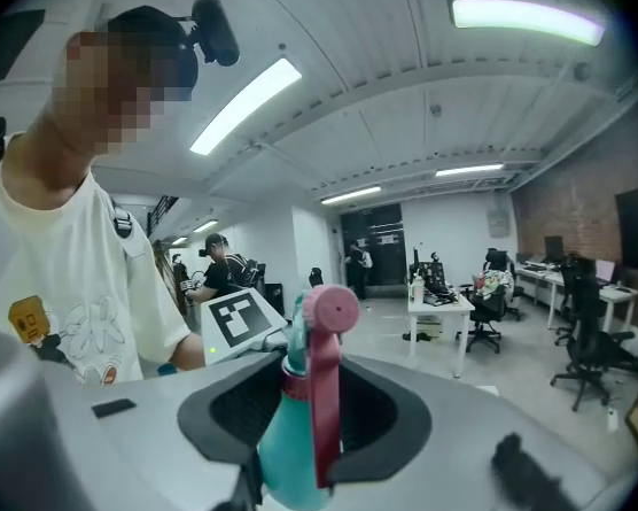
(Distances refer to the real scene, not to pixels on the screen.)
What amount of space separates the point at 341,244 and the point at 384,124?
3.52 m

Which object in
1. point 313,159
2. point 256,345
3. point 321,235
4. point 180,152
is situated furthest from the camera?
point 321,235

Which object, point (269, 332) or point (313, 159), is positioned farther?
point (313, 159)

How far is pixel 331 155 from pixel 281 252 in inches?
77.43

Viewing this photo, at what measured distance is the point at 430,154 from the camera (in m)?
2.53

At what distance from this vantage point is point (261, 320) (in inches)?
6.57

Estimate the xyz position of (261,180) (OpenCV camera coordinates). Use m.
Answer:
(-1.004, -1.334, 2.861)

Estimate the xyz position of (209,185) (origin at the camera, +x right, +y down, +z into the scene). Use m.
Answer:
(-1.698, -1.135, 2.351)

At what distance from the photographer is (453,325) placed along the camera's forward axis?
2.36 metres

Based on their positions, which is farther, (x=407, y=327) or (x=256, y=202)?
(x=256, y=202)

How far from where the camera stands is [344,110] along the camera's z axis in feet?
4.68

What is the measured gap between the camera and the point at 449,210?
388.9cm

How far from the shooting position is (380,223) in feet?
15.69

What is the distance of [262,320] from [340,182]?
3724 mm

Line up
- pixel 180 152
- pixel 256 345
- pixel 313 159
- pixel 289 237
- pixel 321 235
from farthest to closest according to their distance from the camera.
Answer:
pixel 321 235, pixel 289 237, pixel 313 159, pixel 180 152, pixel 256 345

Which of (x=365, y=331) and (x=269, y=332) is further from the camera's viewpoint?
(x=365, y=331)

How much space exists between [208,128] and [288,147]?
4.075 feet

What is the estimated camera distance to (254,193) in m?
3.29

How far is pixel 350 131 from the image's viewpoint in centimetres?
199.0

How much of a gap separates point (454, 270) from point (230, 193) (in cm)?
548.6

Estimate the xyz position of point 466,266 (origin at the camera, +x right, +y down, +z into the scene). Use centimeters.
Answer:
(375.7, 22.1, 370.8)

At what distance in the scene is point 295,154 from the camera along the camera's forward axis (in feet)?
7.67

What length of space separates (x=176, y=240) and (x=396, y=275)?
6651mm
